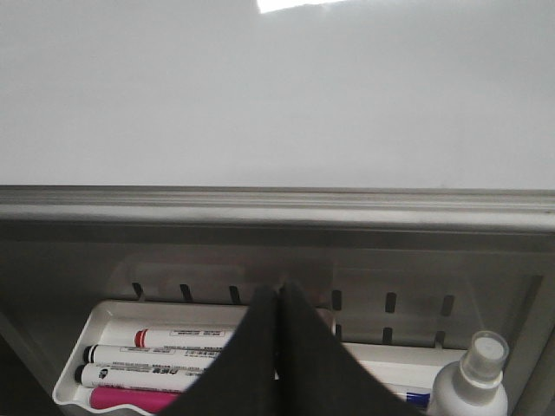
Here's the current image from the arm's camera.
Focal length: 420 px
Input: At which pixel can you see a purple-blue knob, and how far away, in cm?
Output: no purple-blue knob visible
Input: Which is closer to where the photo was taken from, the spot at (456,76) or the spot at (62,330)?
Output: spot at (456,76)
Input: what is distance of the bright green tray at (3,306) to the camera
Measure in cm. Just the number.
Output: can't see any bright green tray
